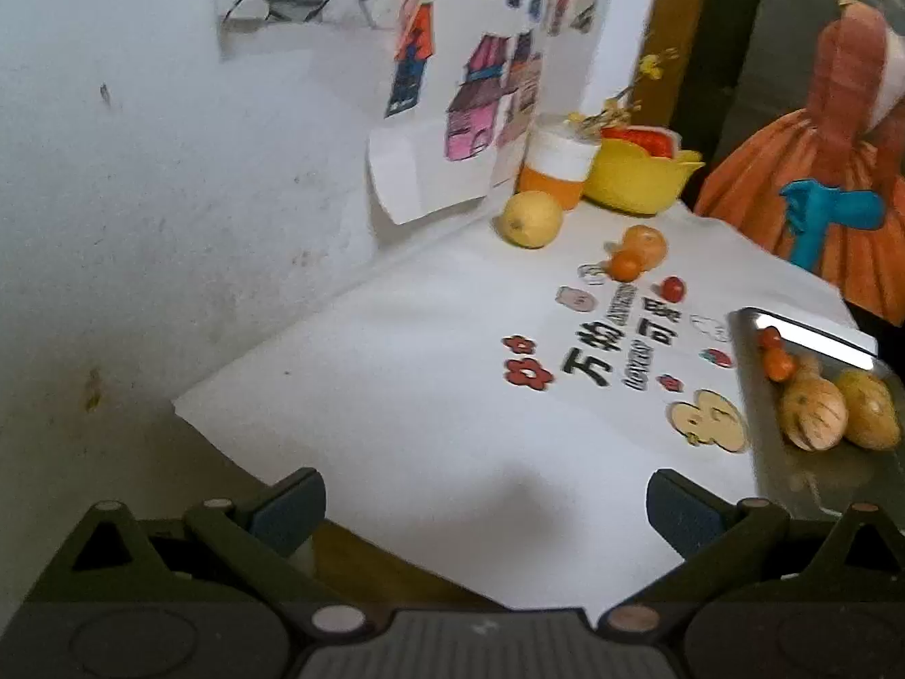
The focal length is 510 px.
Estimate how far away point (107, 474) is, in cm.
18.7
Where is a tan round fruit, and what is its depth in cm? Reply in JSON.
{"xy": [532, 218], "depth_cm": 44.6}
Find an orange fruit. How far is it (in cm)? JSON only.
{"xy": [641, 240], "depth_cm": 47.8}
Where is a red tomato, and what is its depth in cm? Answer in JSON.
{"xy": [671, 288], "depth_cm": 44.3}
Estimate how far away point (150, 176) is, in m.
0.162
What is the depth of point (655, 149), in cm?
59.8
